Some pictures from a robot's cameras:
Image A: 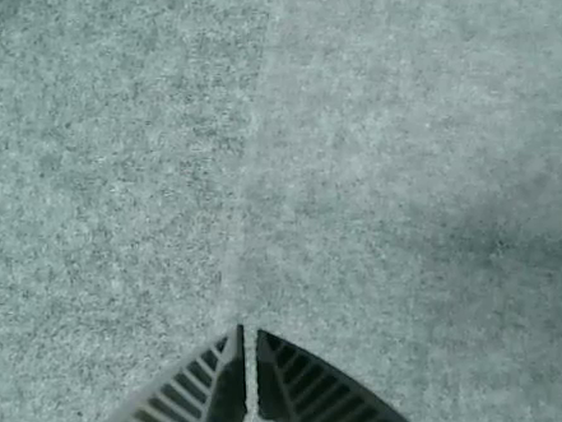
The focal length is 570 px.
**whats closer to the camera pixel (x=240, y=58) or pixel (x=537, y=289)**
pixel (x=537, y=289)

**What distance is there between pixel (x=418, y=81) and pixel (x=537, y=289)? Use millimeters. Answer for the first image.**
96 mm

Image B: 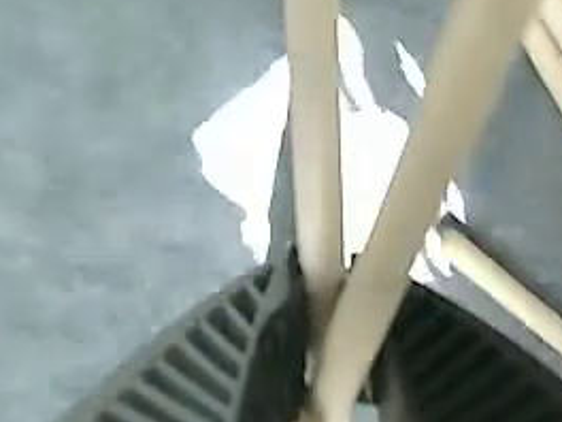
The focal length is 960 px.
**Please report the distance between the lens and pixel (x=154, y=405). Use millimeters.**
102 mm

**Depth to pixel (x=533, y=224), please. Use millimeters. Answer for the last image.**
185 mm

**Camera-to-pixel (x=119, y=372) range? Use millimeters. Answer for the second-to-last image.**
252 mm

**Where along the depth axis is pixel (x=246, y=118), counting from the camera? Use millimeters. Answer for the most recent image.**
174 mm

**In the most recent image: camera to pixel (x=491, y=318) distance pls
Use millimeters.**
198 mm

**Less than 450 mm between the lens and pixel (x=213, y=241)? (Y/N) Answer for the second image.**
Y

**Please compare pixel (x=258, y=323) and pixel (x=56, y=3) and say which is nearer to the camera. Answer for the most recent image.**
pixel (x=258, y=323)

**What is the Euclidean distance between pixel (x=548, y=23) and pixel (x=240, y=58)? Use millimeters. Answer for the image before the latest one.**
129 mm

